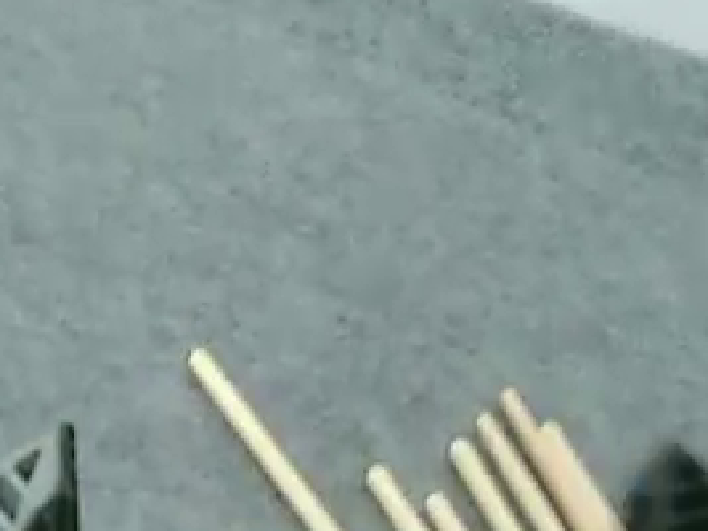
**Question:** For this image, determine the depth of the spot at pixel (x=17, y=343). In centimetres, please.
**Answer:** 29.6 centimetres.

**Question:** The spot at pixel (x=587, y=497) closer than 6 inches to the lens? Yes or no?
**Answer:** No.

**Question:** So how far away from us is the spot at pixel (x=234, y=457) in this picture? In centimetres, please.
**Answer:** 29.5 centimetres.

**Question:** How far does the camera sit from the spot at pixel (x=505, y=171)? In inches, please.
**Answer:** 16.1 inches.

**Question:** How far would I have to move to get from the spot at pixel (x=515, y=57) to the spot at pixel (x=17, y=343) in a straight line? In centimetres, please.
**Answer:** 23.9 centimetres.

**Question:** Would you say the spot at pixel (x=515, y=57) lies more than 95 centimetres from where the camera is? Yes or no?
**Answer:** No.

